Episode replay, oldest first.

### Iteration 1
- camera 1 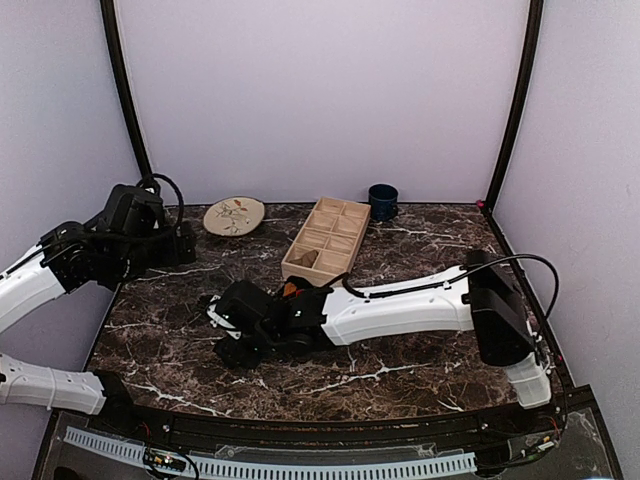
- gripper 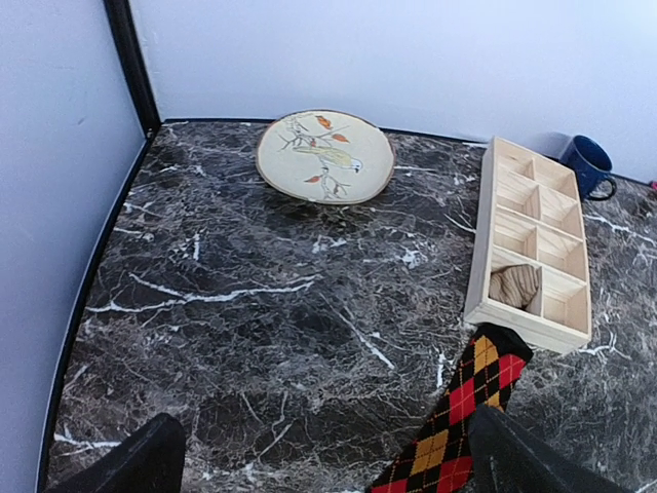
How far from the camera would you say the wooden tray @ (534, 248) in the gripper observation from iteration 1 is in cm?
41.1 cm
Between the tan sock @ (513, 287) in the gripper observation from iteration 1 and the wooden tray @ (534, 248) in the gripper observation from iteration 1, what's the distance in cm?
8.3 cm

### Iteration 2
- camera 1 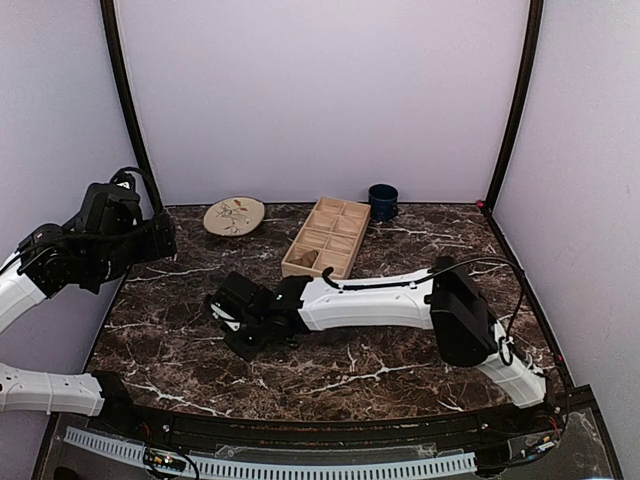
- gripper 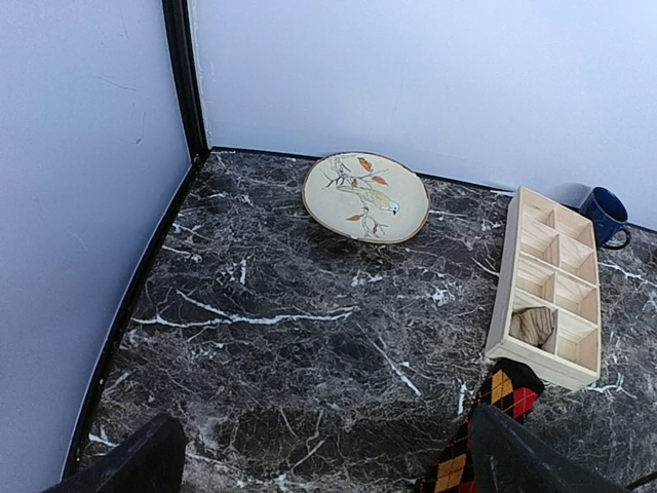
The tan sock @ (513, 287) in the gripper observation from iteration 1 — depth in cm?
37.2 cm
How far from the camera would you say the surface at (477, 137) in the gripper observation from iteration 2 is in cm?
55.1 cm

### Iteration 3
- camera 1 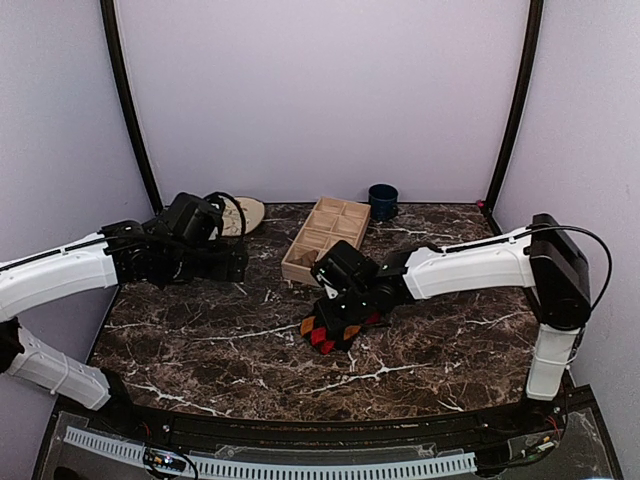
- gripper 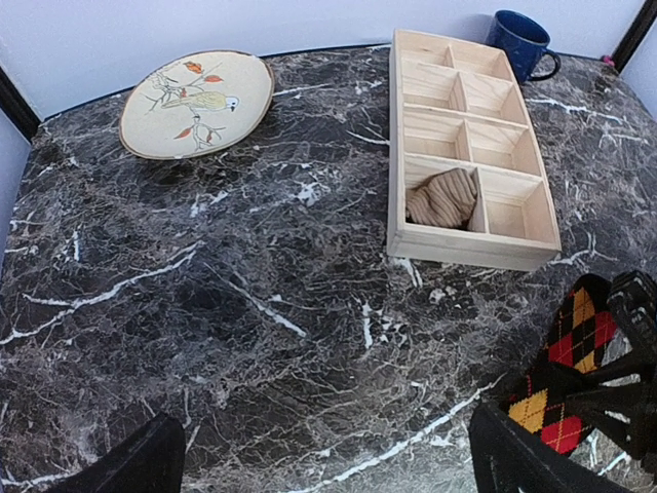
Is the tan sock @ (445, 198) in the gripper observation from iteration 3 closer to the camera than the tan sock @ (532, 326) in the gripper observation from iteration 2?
yes
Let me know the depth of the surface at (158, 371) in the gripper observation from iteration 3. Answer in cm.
27.9 cm
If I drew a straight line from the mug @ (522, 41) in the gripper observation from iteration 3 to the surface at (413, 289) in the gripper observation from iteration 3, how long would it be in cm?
37.0 cm
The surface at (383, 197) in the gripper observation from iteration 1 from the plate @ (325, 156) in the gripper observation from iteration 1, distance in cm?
10.4 cm
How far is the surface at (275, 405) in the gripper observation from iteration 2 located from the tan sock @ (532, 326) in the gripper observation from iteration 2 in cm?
33.4 cm
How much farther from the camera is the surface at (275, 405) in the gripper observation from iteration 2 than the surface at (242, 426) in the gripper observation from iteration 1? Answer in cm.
4.7 cm
